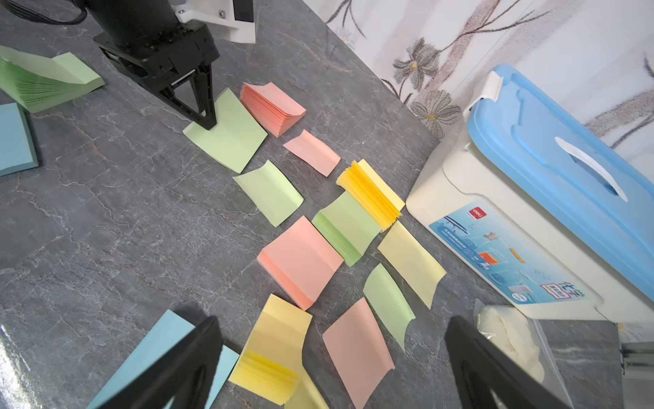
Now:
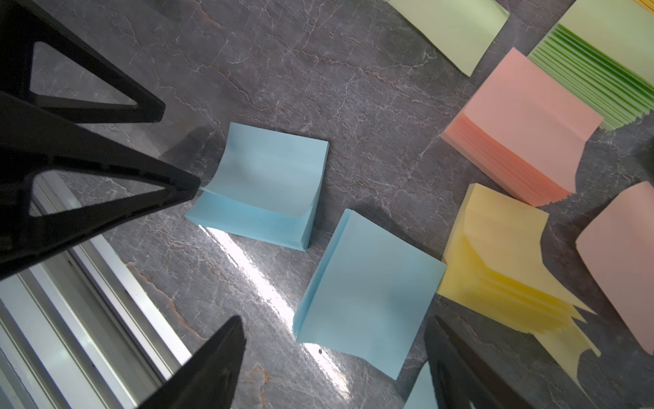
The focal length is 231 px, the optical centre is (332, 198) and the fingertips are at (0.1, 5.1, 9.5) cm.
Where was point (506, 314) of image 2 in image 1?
[267, 389]
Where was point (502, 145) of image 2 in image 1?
[283, 271]
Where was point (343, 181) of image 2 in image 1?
[176, 287]
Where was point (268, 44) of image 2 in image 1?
[144, 180]
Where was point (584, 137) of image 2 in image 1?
[334, 269]
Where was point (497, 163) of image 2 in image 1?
[283, 281]
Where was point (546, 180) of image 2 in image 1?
[303, 295]
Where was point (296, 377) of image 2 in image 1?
out of view
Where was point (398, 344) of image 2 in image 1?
out of view
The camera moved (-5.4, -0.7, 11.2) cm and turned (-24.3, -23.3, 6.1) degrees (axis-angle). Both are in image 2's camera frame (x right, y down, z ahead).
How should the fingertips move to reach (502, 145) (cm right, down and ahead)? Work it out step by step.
In image 1: (283, 271)
Lens distortion: small
With the camera's turn undone = (283, 271) rotated by (24.3, 23.3, -6.1) degrees = (382, 169)
Parallax in x = 382 - 502 = -120 px
Pixels from centre = 382 - 332 = 50 px
Depth = (focal length * move right - pixels from centre * move ahead) / parallax = (231 * (-5.4) - 50 * 11.2) / (-120) = (-1247.4 - 560) / (-120) = -1807.4 / (-120) = 15.1 cm
Right of the camera ~ 11.1 cm
Down from the camera ~ -3.2 cm
Offset = (right, down, depth) - fingertips = (11.1, -3.2, 15.1) - (0.1, 5.1, 9.5) = (11.0, -8.3, 5.6) cm
Is that point where the fingertips would close? no
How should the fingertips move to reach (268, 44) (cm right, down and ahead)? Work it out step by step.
In image 1: (144, 180)
Lens distortion: small, but non-square pixels can throw off triangulation
Estimated depth ~ 19.6 cm
Right of the camera ~ -5.5 cm
Down from the camera ~ -12.2 cm
Offset = (right, down, depth) - fingertips = (-5.5, -12.2, 19.6) - (0.1, 5.1, 9.5) = (-5.6, -17.3, 10.1) cm
Is that point where the fingertips would close? no
